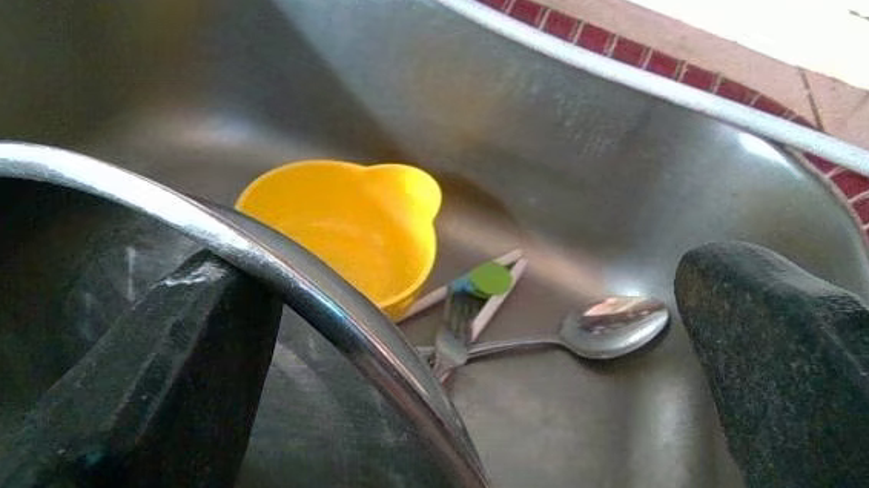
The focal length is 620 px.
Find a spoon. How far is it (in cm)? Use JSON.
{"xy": [607, 323], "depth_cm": 35.1}
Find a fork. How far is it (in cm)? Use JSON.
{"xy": [452, 323], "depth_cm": 34.3}
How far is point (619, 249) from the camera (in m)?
0.359
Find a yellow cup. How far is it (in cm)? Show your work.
Location: (346, 223)
Edge pixels: (291, 163), (435, 262)
Apparent span = √((435 − 291)² + (262 − 163)²) = 175 px
Real span ≈ 9.2 cm
Depth = focal length × real span ÷ apparent span = 620 × 9.2 ÷ 175 = 32.6 cm
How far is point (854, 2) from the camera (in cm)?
33.5
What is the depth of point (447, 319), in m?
0.344
